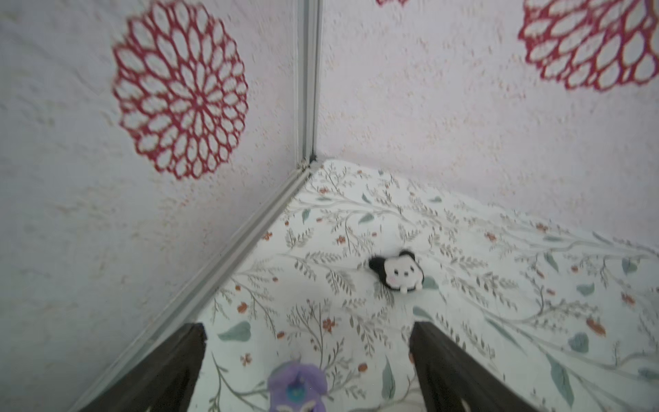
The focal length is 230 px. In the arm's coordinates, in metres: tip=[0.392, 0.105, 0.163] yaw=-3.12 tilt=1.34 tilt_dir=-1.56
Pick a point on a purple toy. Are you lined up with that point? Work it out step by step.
Purple toy: pixel (297, 387)
Going straight down, the gripper lands at: (306, 401)
Error right in the picture: about -0.007 m
Error up in the picture: about 0.006 m
Picture right, in the arm's axes = (cos(yaw), sin(yaw)) = (cos(-3.12), sin(-3.12)) = (-1.000, -0.022)
Picture up, in the arm's axes = (-sin(yaw), cos(yaw)) = (0.022, -1.000)
Move = error right * picture right + error up * picture up = -0.007 * (-1.000, -0.022) + 0.006 * (0.022, -1.000) = (0.007, -0.006) m
New position = tip + move = (0.392, 0.105) + (0.007, -0.006) = (0.399, 0.099) m
Distance to move = sqrt(0.007^2 + (-0.006)^2) = 0.009 m
Lined up (within 0.02 m)? 0.009 < 0.02, so yes
